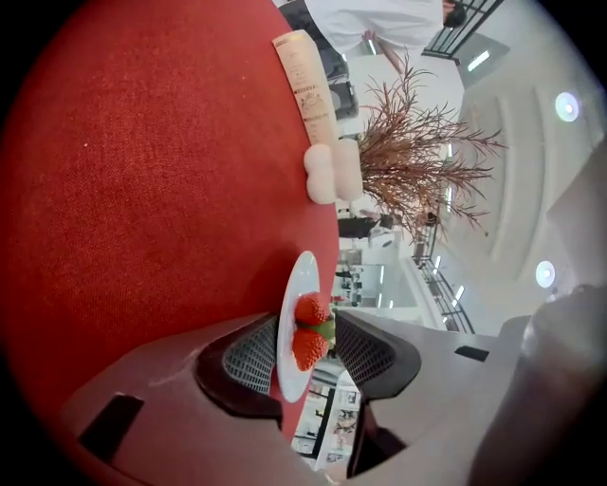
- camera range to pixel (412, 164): 0.144 metres
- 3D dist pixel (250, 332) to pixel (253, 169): 0.108 metres
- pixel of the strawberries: (311, 346)
